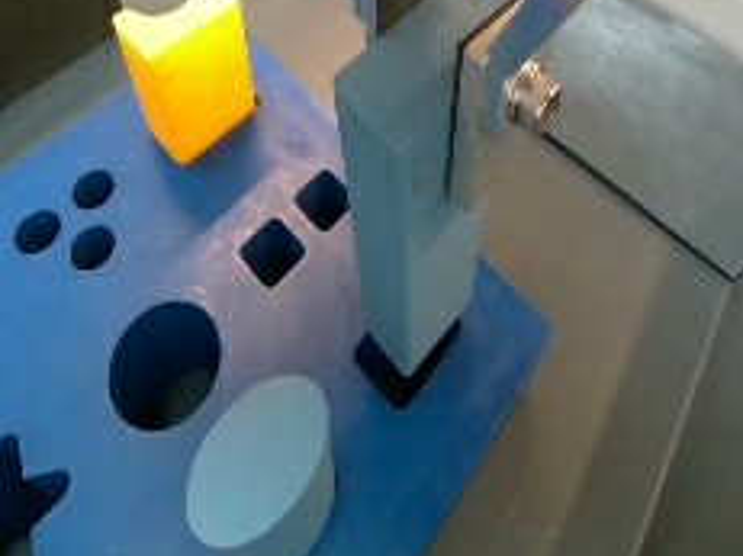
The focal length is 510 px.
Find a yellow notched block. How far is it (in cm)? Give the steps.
Location: (191, 69)
Edge pixels: (137, 82), (247, 46)
Span in pixels = √((247 − 137)² + (82 − 46)²) = 116 px
Physical span ≈ 5.1 cm
Depth = focal length × physical span ÷ span in pixels = 510 × 5.1 ÷ 116 = 22.4 cm
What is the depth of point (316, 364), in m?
0.206
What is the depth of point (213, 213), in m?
0.236
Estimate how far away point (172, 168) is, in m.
0.245
